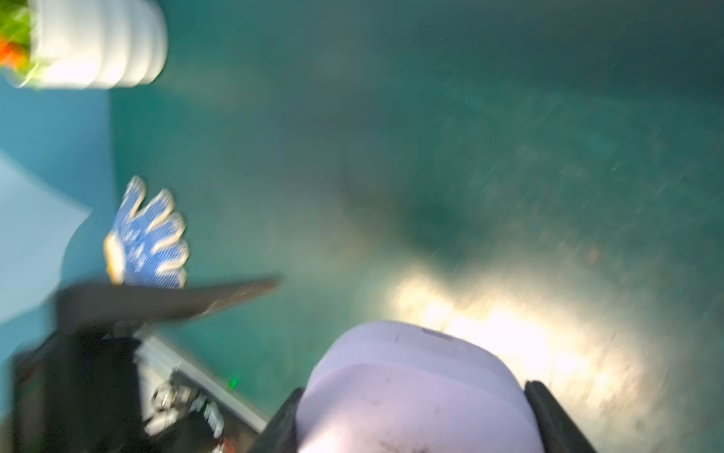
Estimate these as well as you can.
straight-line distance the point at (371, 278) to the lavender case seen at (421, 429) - 23.1 cm
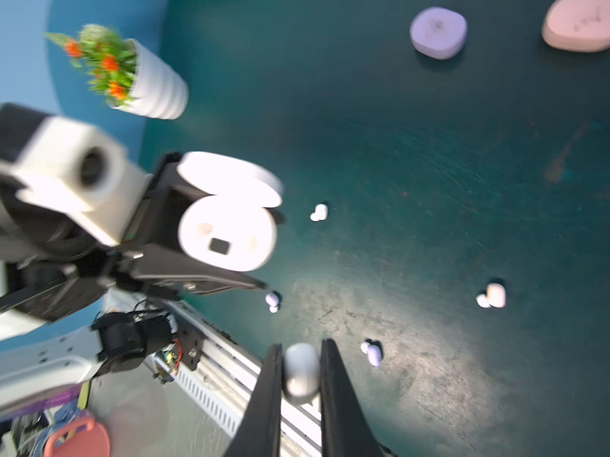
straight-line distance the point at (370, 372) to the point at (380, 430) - 6.2 cm
